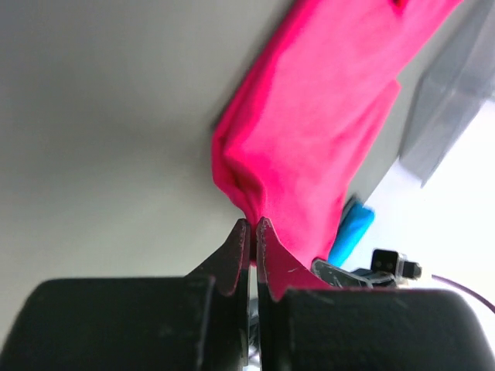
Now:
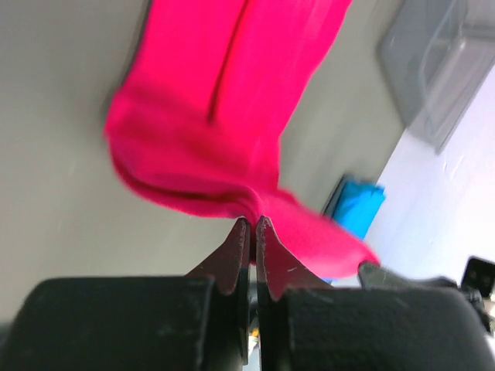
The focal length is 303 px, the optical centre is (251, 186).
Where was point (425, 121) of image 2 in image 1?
[414, 156]
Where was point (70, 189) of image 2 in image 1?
[185, 180]
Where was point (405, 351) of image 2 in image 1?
on the gripper
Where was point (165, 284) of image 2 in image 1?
on the gripper
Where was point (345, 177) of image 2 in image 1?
[352, 198]
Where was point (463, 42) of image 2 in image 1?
[453, 91]
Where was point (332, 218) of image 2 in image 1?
[336, 237]
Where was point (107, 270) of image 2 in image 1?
hidden
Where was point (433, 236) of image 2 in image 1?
hidden
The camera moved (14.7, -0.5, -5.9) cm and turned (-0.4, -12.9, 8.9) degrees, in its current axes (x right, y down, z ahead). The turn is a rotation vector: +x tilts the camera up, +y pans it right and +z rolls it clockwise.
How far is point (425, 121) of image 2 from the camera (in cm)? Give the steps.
Same point in image 1: (414, 156)
Lens distortion: small
Corrected for the turn = (414, 156) rotated by (0.4, 12.9, -8.9) degrees = (507, 114)
Parallax in x = 507 - 425 = 82 px
Pixels from centre = 507 - 251 = 256 px
Depth = (focal length * move right - pixels from centre * move ahead) / parallax = (303 * 14.7 - 256 * (-5.9)) / 82 = (4454.1 - (-1510.4)) / 82 = 5964.5 / 82 = 72.7 cm
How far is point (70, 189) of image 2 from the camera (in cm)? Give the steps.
Same point in image 1: (185, 180)
Lens distortion: small
Corrected for the turn = (185, 180) rotated by (0.4, 12.9, -8.9) degrees = (254, 183)
Parallax in x = 254 - 70 = 184 px
Pixels from centre = 254 - 251 = 3 px
Depth = (focal length * move right - pixels from centre * move ahead) / parallax = (303 * 14.7 - 3 * (-5.9)) / 184 = (4454.1 - (-17.7)) / 184 = 4471.8 / 184 = 24.3 cm
